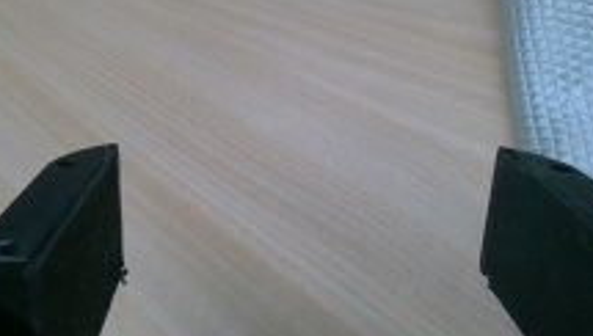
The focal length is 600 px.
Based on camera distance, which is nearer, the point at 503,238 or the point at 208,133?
the point at 503,238

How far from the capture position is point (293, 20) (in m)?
0.196

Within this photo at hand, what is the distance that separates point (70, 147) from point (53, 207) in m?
0.115

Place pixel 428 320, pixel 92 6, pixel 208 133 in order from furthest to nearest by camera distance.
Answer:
pixel 92 6 → pixel 208 133 → pixel 428 320

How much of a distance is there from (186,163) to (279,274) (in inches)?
1.78

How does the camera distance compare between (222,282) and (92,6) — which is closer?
(222,282)

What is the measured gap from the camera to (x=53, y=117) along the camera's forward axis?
0.190 meters

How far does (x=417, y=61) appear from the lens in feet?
0.575

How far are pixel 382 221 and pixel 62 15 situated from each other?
0.154m

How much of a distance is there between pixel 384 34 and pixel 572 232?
11.7 cm

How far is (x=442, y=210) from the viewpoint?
0.146 metres

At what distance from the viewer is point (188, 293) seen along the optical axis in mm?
144

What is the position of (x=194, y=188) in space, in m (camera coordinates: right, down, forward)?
(-0.028, 0.006, 0.162)

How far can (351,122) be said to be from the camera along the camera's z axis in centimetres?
16.7

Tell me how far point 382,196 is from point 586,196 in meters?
0.072

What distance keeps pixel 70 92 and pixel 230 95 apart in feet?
0.191

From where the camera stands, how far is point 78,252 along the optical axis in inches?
2.97

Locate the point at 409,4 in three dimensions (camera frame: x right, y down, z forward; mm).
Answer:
(35, -52, 191)

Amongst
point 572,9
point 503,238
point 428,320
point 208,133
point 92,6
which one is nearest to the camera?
point 503,238

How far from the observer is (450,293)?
134 millimetres

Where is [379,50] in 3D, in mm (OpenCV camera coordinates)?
(24, -35, 181)

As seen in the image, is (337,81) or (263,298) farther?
(337,81)

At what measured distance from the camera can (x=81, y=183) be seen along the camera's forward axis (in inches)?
3.17
